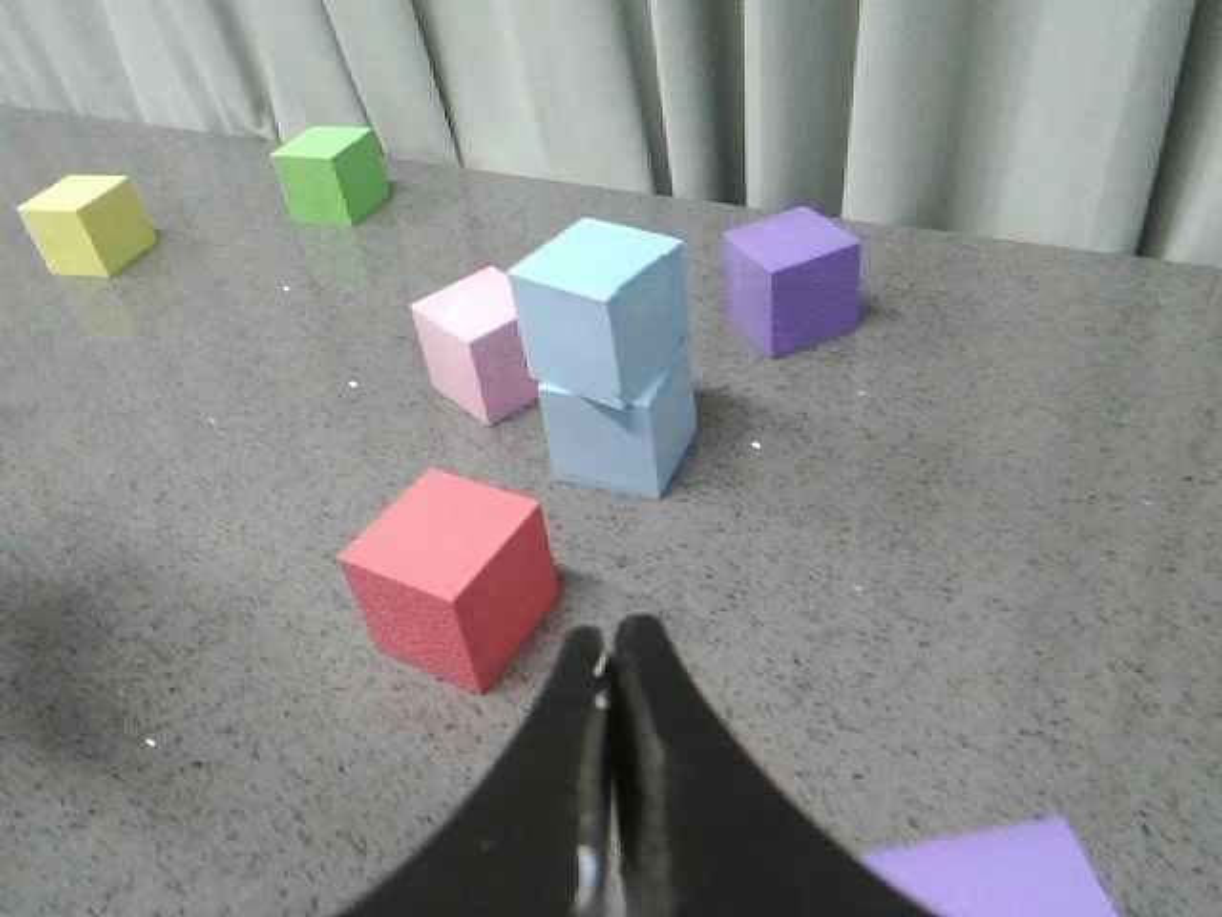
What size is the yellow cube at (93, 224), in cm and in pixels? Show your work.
True size: about 8.8 cm
Opposite edges: (40, 253), (139, 199)
Apparent size = sqrt((139 - 40)^2 + (253 - 199)^2) = 113 px
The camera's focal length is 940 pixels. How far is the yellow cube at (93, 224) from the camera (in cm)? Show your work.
Distance from the camera = focal length * true size / apparent size = 940 * 8.8 / 113 = 73.2 cm
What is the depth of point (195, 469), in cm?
55.0
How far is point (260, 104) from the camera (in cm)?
96.6
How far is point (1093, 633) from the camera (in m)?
0.386
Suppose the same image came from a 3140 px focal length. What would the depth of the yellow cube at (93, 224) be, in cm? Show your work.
Distance from the camera = focal length * true size / apparent size = 3140 * 8.8 / 113 = 244.5 cm
